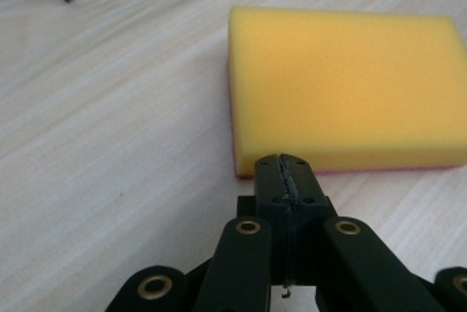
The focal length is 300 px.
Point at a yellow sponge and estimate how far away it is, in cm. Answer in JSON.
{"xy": [360, 97], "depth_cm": 11.9}
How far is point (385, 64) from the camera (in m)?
0.127
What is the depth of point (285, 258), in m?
0.078
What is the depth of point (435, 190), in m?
0.140
